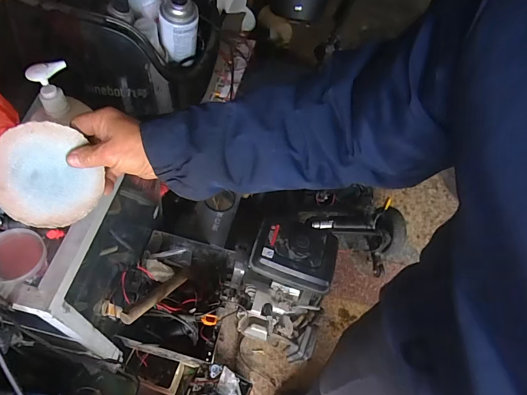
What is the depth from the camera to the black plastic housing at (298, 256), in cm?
101.0
